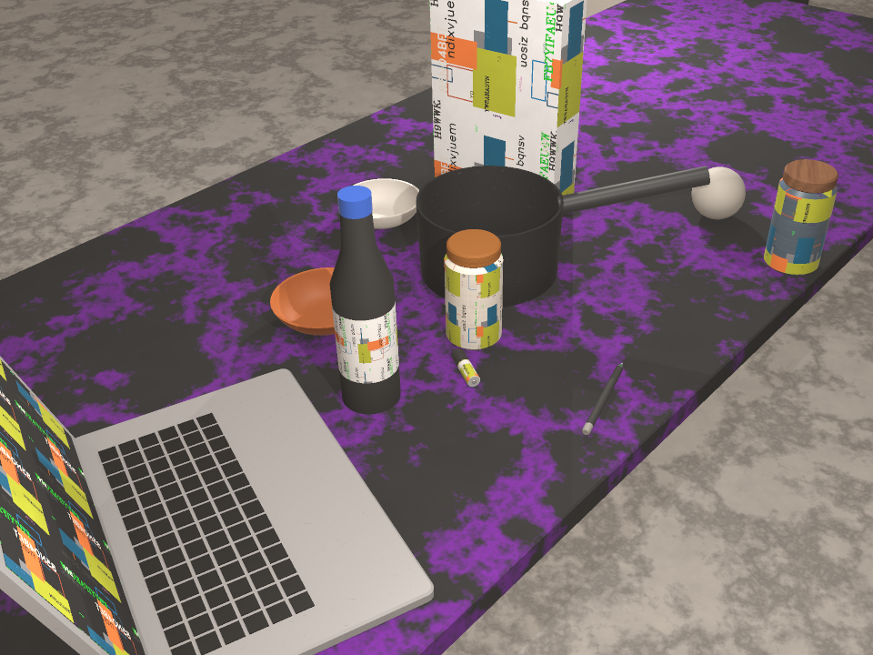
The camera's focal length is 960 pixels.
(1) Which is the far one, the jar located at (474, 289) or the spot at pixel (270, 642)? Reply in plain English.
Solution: The jar located at (474, 289) is further away.
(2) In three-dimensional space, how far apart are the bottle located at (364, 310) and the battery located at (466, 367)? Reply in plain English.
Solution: The distance is about 15.6 centimetres.
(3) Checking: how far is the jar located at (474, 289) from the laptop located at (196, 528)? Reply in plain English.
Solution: 35.9 centimetres or so.
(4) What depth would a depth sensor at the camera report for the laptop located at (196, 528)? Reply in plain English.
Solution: Approximately 82.0 centimetres.
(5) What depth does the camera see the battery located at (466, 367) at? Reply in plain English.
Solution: Depth: 98.5 centimetres.
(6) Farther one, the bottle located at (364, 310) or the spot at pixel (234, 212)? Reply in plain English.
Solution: The spot at pixel (234, 212) is the farther one.
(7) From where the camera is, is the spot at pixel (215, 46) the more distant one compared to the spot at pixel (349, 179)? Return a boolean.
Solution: true
